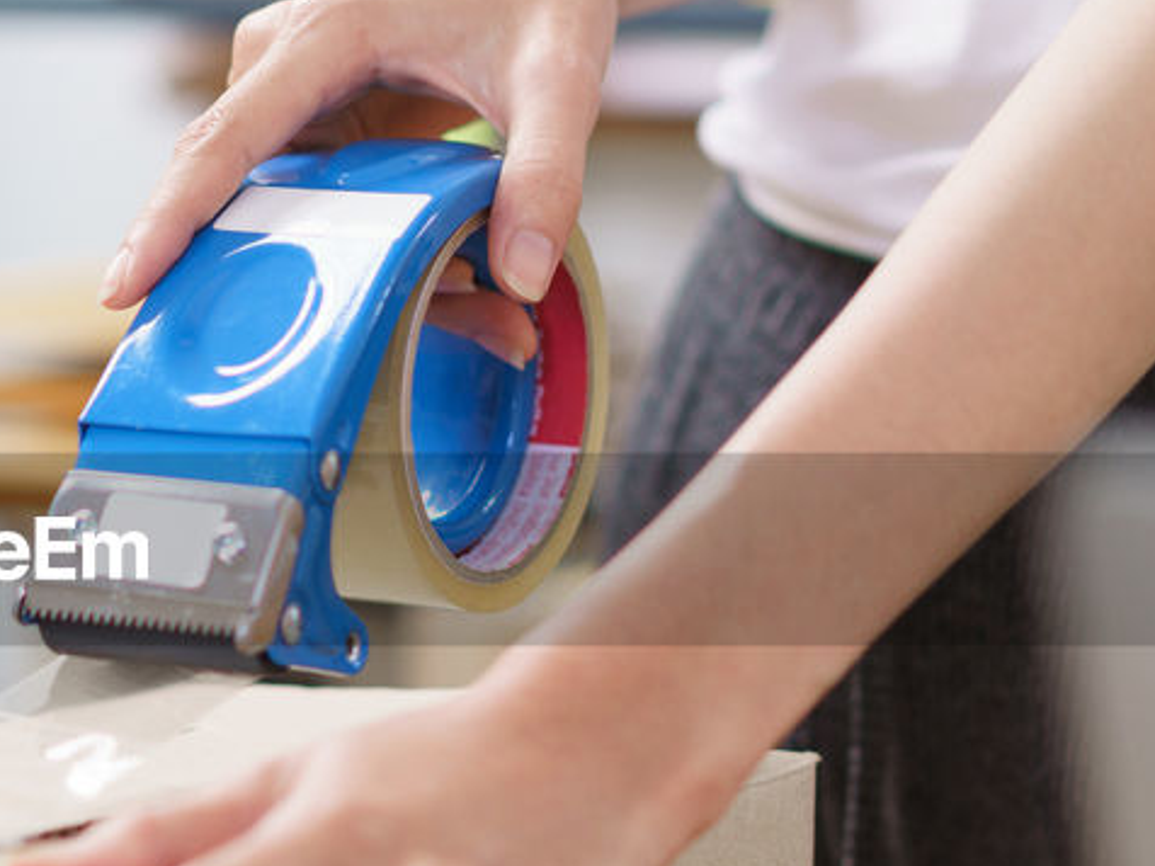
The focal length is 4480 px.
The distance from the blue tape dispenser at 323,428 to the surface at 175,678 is 65 mm.
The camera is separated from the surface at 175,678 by 946 mm.
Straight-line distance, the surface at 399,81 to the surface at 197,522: 173 mm.
